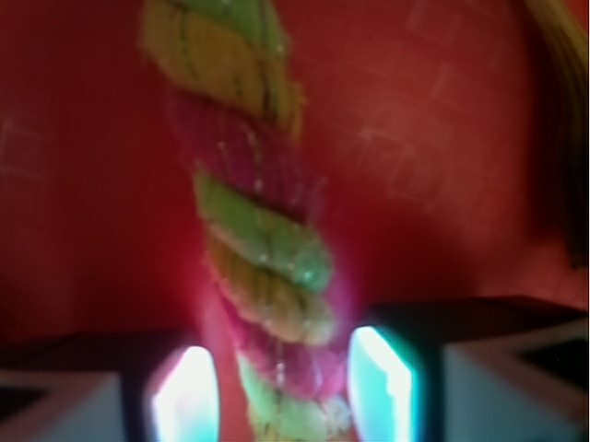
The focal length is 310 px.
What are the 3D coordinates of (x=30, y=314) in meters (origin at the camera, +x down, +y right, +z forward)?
(0.019, -0.053, 0.060)

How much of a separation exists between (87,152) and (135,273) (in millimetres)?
25

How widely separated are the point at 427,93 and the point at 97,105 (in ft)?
0.200

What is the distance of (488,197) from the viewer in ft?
0.206

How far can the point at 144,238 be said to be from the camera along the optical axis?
0.059 meters

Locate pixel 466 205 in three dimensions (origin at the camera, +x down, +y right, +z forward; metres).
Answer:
(-0.004, 0.039, 0.063)

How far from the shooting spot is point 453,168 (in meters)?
0.061

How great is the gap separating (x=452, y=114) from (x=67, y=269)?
3.25 inches

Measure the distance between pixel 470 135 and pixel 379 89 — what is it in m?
0.021

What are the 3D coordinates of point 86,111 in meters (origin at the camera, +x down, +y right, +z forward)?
(-0.020, -0.034, 0.052)

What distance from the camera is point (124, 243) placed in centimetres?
5.9

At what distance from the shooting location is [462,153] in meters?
0.060

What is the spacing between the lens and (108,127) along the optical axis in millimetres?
53

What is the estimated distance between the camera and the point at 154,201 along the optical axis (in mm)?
57

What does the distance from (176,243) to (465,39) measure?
0.221 ft

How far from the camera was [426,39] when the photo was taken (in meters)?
0.053

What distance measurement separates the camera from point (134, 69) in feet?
0.164
